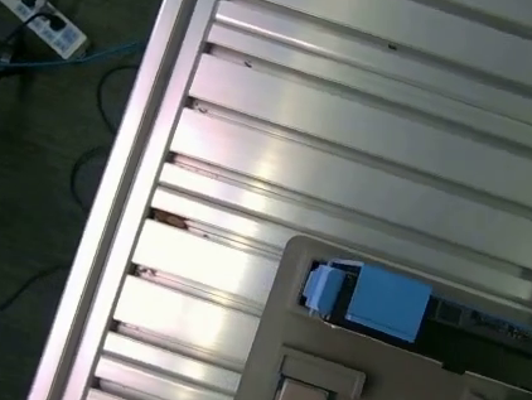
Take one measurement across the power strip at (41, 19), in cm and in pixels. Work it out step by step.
True span: about 7.5 cm
Edges: (32, 29), (54, 6)
Span in the image = sqrt((54 - 32)^2 + (29 - 6)^2) = 32 px
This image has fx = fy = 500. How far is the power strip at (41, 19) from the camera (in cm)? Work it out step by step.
Distance = focal length * true span / span in the image = 500 * 7.5 / 32 = 117.2 cm
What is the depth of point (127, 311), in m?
0.337
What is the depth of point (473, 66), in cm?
34.4
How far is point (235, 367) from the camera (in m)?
0.336
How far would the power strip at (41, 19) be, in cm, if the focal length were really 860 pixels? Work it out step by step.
Distance = focal length * true span / span in the image = 860 * 7.5 / 32 = 201.6 cm
